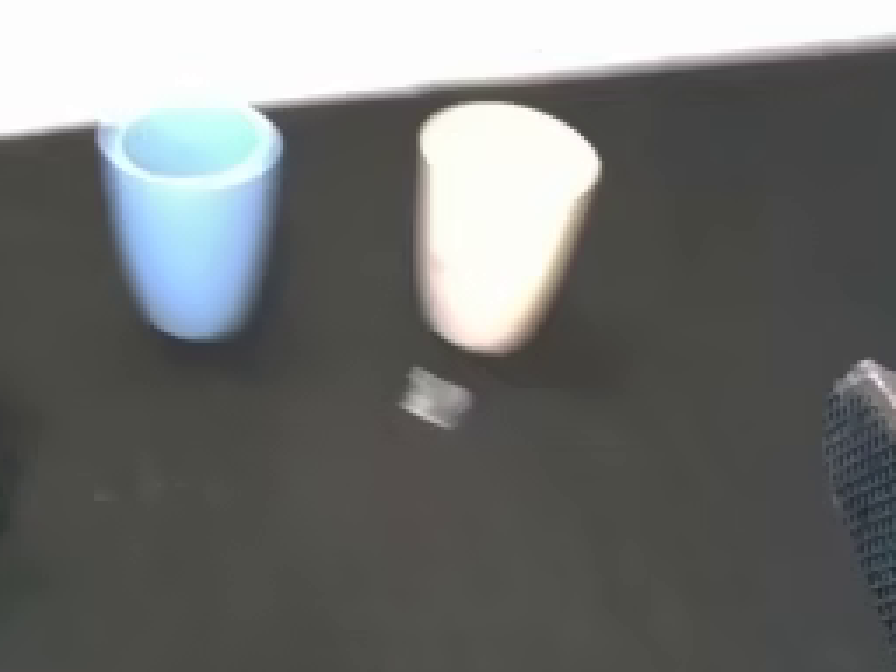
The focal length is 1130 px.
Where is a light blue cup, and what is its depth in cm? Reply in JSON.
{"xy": [215, 194], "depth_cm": 49.9}
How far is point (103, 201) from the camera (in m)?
0.656
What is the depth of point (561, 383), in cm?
56.3
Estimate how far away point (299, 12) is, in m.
0.702
